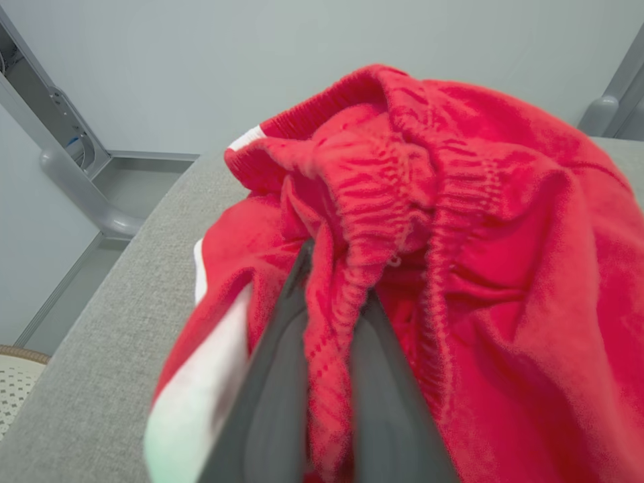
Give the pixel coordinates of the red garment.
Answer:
(493,269)

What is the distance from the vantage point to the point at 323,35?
0.472 meters

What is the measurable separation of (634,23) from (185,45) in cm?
64.0

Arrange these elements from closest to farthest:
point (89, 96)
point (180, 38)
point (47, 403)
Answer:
point (47, 403) → point (180, 38) → point (89, 96)

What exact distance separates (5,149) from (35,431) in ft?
1.527

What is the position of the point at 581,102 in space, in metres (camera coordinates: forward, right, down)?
(0.476, 0.392, -0.210)

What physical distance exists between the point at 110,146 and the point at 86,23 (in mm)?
306

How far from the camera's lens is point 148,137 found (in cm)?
72.1

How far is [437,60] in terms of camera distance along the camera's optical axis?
0.470 metres

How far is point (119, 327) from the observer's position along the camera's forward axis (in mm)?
181

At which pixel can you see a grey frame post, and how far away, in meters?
[76,182], 0.531 meters

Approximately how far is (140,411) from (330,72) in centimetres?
51.9

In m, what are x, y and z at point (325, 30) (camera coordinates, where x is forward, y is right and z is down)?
(0.467, 0.005, -0.312)

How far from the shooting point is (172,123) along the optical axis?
0.670m

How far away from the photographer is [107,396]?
0.156 meters

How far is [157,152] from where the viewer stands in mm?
752

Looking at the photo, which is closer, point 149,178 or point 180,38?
point 180,38

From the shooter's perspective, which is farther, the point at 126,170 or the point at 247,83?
the point at 126,170

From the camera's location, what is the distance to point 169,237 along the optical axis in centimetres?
22.0
